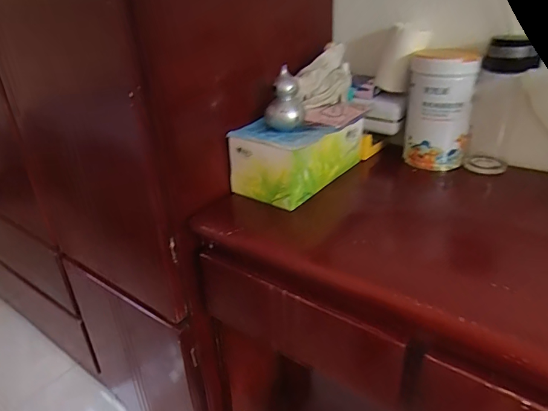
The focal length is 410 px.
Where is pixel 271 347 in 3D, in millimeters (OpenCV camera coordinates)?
(-5, 294, 848)

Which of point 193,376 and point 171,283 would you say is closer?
point 171,283

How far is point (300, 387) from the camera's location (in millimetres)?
921

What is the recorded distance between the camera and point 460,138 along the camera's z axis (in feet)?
2.406

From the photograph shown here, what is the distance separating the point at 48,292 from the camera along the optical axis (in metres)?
1.154

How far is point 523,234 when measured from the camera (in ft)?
2.507

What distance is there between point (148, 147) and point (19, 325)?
1.040 meters

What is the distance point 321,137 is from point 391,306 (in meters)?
0.295

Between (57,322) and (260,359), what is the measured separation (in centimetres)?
116.3

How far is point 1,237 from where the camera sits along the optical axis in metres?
1.169

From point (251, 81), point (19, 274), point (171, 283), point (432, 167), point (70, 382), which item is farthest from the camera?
point (70, 382)

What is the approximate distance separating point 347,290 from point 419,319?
0.263 feet

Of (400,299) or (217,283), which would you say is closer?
(400,299)

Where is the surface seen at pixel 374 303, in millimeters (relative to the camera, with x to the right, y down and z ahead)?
(112, 109, 456)

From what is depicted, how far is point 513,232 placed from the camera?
0.770 meters

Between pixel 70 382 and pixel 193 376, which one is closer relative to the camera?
pixel 193 376

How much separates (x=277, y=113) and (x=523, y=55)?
0.407 meters

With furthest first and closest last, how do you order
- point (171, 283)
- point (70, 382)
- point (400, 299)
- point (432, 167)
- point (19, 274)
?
point (70, 382)
point (19, 274)
point (432, 167)
point (171, 283)
point (400, 299)

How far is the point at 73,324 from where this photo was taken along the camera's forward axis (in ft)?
5.400

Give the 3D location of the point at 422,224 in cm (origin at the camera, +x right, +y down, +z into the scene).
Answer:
(29.3, 3.8, 80.9)

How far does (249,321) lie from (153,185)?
734mm

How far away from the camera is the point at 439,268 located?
81.7 centimetres

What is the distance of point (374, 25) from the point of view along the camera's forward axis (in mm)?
1053
